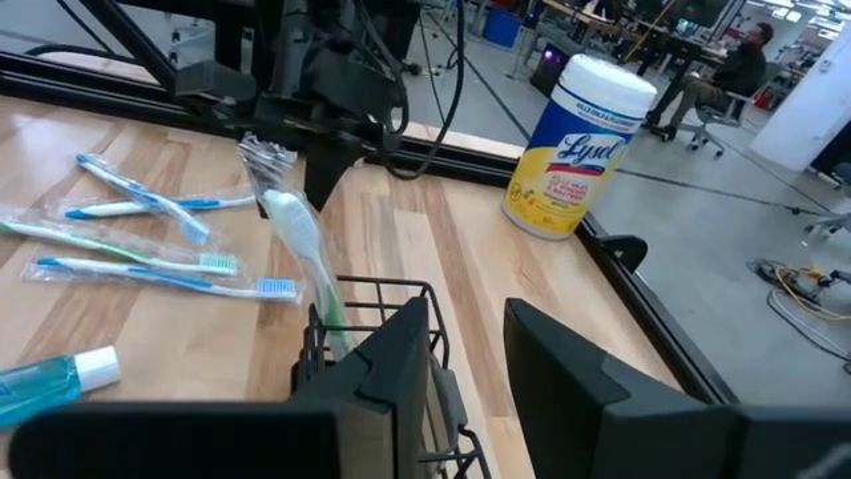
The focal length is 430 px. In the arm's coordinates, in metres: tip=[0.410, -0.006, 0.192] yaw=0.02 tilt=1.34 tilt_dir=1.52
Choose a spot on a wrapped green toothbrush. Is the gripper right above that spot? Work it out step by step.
Wrapped green toothbrush: at (305, 253)
Spot straight below the gripper: below the picture
Offset right in the picture ≈ -0.051 m
Offset up in the picture ≈ 0.068 m
Picture right, in the arm's axes = (cos(yaw), sin(yaw)) = (cos(0.02), sin(0.02)) = (1.000, 0.020)
Picture up, in the arm's axes = (-sin(yaw), cos(yaw)) = (-0.020, 1.000)
Move = offset right × picture right + offset up × picture up = -0.051 × (1.000, 0.020) + 0.068 × (-0.020, 1.000) = (-0.052, 0.067) m
Goal = tip + move = (0.410, -0.006) + (-0.052, 0.067) = (0.358, 0.061) m
Length of the move = √((-0.052)² + 0.067²) = 0.085 m
Lined up (within 0.02 m)? 0.085 ≥ 0.02, so no
